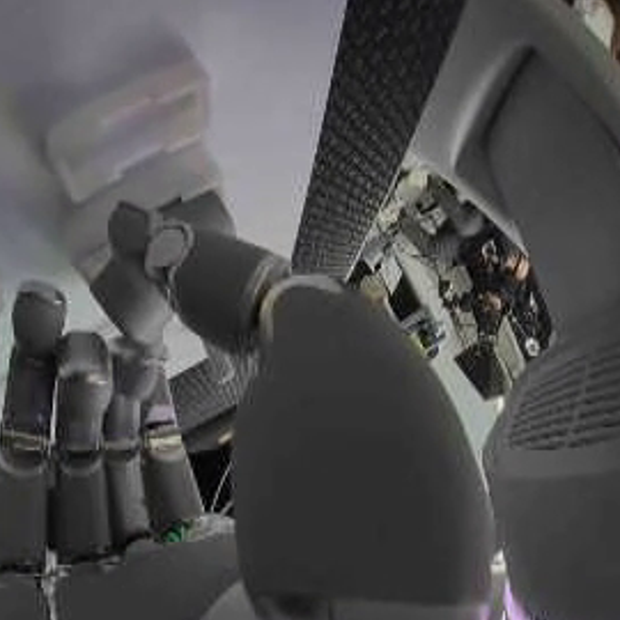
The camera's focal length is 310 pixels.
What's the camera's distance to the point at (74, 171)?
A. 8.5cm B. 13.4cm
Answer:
A
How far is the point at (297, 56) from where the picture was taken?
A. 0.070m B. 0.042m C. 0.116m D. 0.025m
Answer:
C
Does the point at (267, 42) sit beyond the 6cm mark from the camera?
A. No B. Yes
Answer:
B
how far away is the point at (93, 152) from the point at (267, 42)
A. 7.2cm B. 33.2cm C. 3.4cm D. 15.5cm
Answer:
A
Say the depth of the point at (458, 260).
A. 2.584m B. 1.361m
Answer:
A
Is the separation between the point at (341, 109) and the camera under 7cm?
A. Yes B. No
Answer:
B
